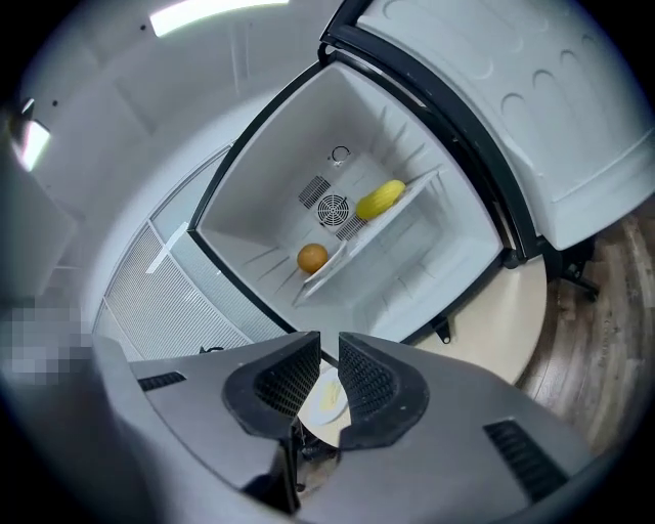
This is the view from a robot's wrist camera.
The orange at pixel x=312, y=257 lies at roughly 12in from the camera.
Judging by eye, the point at x=297, y=291 is 13in from the camera.
The distance from the camera to the point at x=364, y=354 comes out to 3in.
The camera depth at the point at x=375, y=241 is 16in.
The image puts the point at x=385, y=311 at a depth of 13in.
The point at x=418, y=199 and the orange at pixel x=312, y=257 are 11in apart.
From the lens, the point at x=418, y=199 is about 13in away.
